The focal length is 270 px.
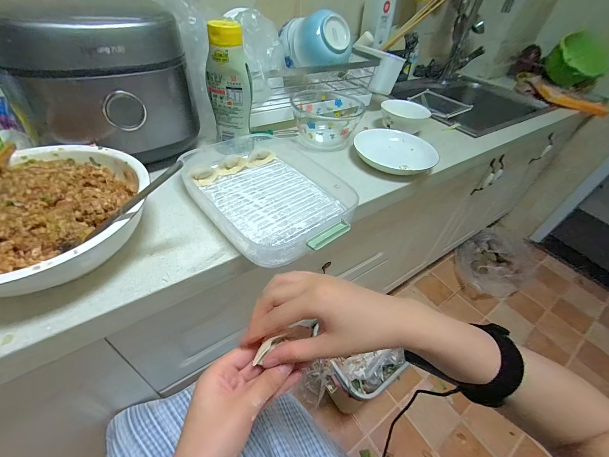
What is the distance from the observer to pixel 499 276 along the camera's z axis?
1346 mm

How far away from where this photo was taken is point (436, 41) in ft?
3.621

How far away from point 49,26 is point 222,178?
0.933 ft

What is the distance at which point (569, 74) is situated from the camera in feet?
3.095

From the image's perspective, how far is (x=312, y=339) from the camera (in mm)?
223

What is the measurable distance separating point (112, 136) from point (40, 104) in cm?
8.7

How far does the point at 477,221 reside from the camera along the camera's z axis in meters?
1.333

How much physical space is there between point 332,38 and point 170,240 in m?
0.571

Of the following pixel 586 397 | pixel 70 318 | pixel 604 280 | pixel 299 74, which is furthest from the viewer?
pixel 604 280

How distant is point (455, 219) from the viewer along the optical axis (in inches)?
40.41

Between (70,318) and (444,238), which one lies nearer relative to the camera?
(70,318)

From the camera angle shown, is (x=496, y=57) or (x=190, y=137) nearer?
(x=190, y=137)

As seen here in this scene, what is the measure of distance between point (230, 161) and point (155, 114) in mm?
142

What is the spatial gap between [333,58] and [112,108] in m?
0.481

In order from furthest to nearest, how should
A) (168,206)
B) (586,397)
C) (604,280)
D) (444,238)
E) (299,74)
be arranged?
(604,280)
(444,238)
(299,74)
(168,206)
(586,397)

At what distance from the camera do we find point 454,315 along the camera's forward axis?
4.441ft

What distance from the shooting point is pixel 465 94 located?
113.4 centimetres

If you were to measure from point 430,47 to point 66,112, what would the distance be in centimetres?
127.8

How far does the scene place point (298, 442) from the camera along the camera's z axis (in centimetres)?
41.7

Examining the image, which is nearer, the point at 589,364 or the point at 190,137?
the point at 190,137

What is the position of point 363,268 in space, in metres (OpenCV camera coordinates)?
(0.178, 0.121, 0.815)

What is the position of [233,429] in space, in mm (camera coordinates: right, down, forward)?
(-50, 143, 194)

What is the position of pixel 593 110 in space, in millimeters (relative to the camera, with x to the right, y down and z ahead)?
(1011, -414, 951)
